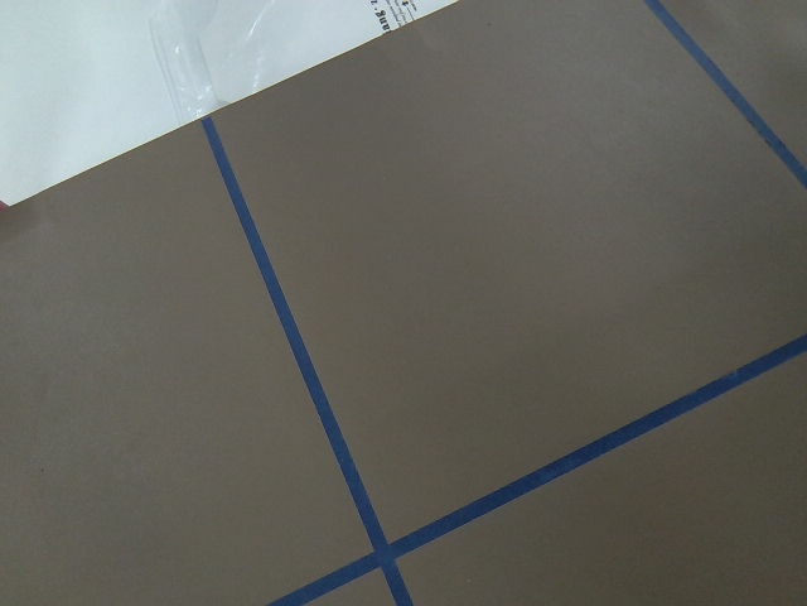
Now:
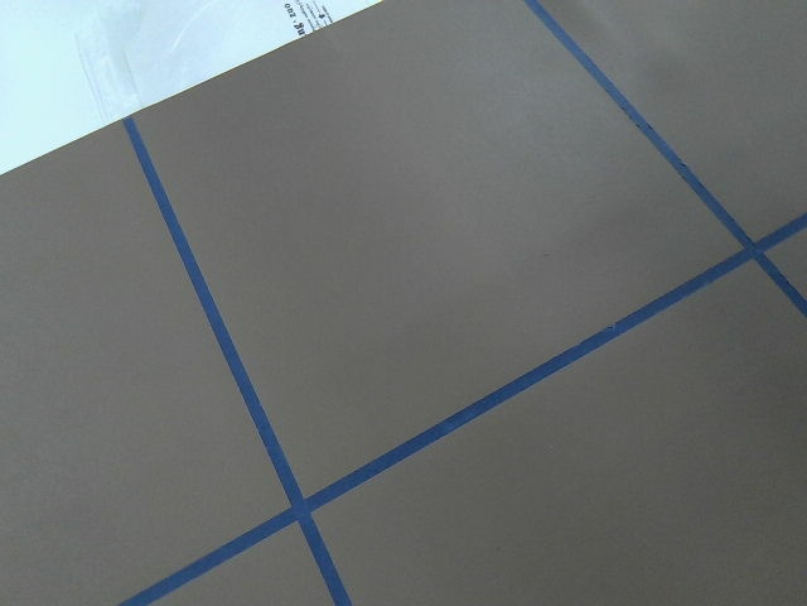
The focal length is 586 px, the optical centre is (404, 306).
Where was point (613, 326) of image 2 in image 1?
[734, 373]
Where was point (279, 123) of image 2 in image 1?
[365, 127]
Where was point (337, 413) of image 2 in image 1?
[424, 452]
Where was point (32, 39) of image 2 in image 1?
[105, 24]
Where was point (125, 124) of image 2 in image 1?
[204, 124]
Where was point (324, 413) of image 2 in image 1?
[410, 451]
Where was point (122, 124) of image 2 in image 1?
[201, 124]
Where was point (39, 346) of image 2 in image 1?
[116, 360]
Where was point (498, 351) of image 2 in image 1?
[603, 394]
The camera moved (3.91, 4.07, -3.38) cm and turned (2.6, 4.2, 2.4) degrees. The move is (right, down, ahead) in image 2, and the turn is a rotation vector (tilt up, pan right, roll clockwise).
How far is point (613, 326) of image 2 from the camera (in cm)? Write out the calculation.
Same point in image 1: (734, 373)
Lens distortion: small
With the camera's turn undone = (734, 373) rotated by (-2.6, -4.2, -2.4) degrees = (684, 384)
Parallax in x = 684 - 613 = 71 px
Pixels from centre = 684 - 404 = 280 px
Depth = (focal length × move right - pixels from centre × move ahead) / parallax = (586 × 3.91 - 280 × (-3.38)) / 71 = (2291.26 - (-946.4)) / 71 = 3237.66 / 71 = 45.6 cm
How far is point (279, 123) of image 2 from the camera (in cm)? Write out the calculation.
Same point in image 1: (365, 127)
Lens distortion: small
With the camera's turn undone = (365, 127) rotated by (-2.6, -4.2, -2.4) degrees = (315, 157)
Parallax in x = 315 - 279 = 36 px
Pixels from centre = 315 - 404 = -89 px
Depth = (focal length × move right - pixels from centre × move ahead) / parallax = (586 × 3.91 - (-89) × (-3.38)) / 36 = (2291.26 - 300.82) / 36 = 1990.44 / 36 = 55.3 cm
